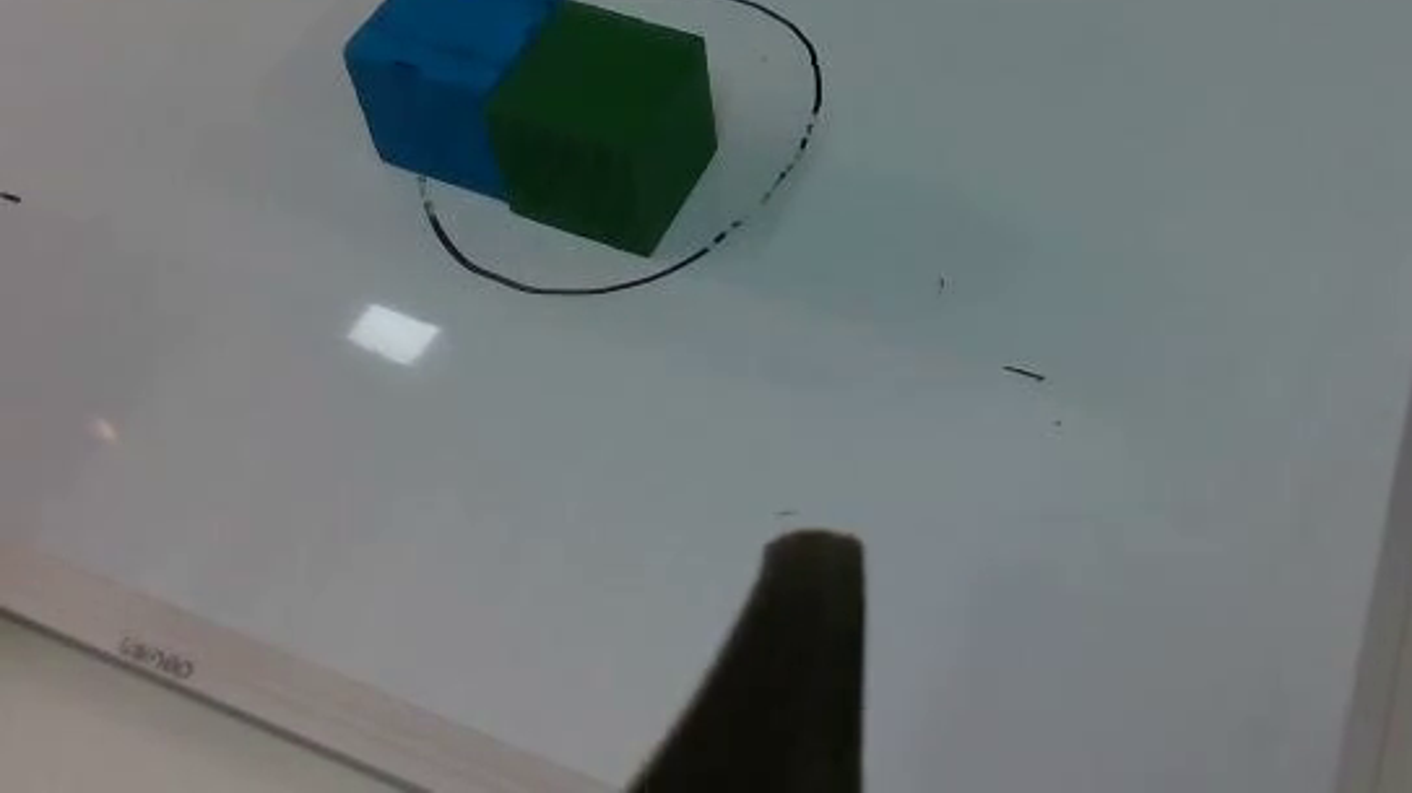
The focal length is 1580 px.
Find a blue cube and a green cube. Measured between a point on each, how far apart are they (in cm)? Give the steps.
Blue cube: pixel (443, 40), depth ≈ 46.1 cm
Green cube: pixel (599, 118), depth ≈ 44.5 cm
Offset in the image plane ≈ 5.3 cm
Depth offset = 46.1 - 44.5 = 1.6 cm
Straight-line distance = √(offset in the image plane² + depth offset²) = √(5.3² + 1.6²) = 5.5 cm
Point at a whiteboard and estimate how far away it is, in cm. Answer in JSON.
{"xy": [1101, 313], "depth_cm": 45.5}
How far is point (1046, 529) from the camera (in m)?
0.41
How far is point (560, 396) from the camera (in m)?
0.44
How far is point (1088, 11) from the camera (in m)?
0.54
